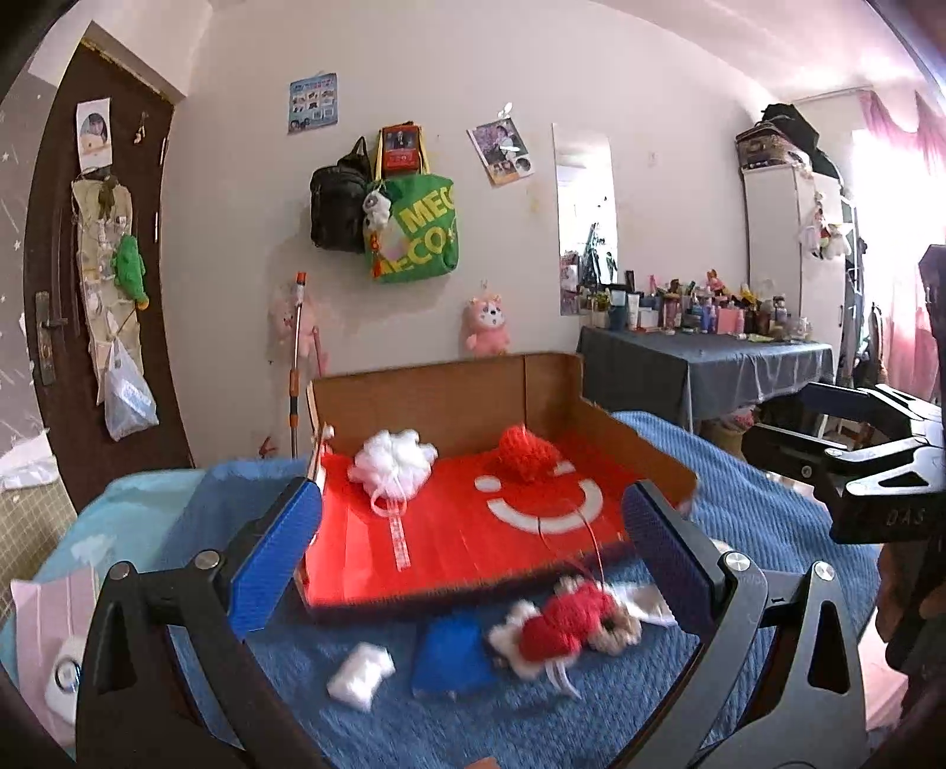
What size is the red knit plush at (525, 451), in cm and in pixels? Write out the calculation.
True size ≈ 7.6 cm
Edges: (502, 433), (550, 472)
Apparent size = sqrt((550 - 502)^2 + (472 - 433)^2) = 62 px
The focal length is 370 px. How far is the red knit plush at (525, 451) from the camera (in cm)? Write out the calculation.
Distance = focal length * true size / apparent size = 370 * 7.6 / 62 = 45.4 cm
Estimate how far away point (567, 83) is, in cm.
123.7
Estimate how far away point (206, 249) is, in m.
1.132
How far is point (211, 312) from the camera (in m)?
1.202
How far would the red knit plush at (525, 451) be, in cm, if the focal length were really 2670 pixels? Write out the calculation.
Distance = focal length * true size / apparent size = 2670 * 7.6 / 62 = 327.3 cm
